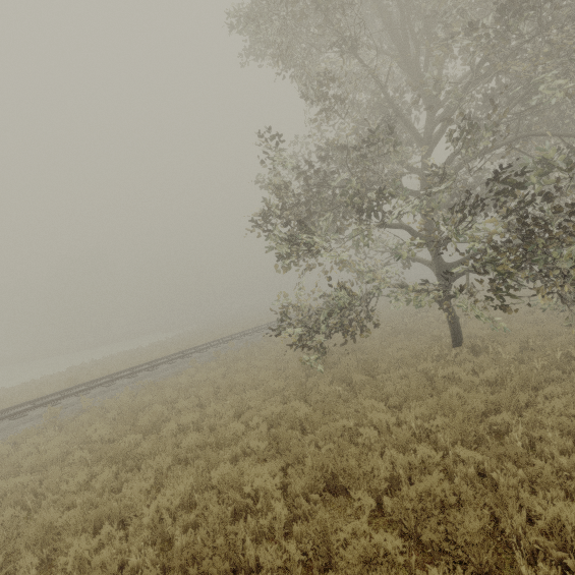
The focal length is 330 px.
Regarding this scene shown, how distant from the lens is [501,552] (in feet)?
13.7

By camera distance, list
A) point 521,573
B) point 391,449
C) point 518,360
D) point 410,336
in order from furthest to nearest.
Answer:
1. point 410,336
2. point 518,360
3. point 391,449
4. point 521,573

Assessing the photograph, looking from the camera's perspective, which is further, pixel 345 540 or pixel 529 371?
pixel 529 371

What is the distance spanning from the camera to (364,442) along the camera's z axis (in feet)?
22.5

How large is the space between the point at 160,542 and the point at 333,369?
26.6 ft

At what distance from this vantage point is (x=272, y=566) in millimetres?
4145

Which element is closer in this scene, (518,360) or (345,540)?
(345,540)

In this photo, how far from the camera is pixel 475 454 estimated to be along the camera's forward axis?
18.9ft

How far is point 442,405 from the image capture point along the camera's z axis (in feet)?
25.4

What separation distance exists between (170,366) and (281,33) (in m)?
15.9

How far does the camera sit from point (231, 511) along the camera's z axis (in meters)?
5.45

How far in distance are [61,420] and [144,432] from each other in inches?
211

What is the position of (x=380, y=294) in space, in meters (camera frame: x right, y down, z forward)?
(3.37, 0.29, 12.09)

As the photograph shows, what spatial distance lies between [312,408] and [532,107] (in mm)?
10220

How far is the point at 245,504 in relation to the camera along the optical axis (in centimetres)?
557

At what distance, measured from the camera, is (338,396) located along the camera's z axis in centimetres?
1030

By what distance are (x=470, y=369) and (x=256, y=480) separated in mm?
7575

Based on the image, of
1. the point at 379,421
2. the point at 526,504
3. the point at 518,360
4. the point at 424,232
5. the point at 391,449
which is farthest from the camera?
the point at 424,232

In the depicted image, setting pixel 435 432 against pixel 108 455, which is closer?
pixel 435 432

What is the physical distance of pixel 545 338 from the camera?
11.3 meters

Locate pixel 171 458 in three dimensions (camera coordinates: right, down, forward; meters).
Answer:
(-2.78, 4.10, 7.53)

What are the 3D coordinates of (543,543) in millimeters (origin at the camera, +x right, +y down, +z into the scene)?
(3037, 3054, 3897)

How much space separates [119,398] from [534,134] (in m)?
17.4
